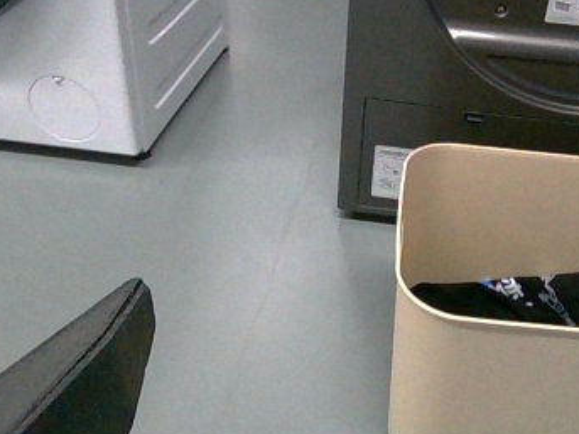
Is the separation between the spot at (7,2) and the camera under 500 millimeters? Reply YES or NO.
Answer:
NO.
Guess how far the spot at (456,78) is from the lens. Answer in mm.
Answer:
I'd say 809 millimeters.
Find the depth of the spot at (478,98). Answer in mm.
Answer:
Somewhere near 816 millimeters.
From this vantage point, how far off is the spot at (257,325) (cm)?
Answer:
The spot at (257,325) sits about 82.7 centimeters away.
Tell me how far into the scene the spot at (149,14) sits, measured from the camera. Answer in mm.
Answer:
I'd say 1028 millimeters.
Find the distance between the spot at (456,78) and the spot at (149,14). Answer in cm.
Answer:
I get 49.0 centimeters.
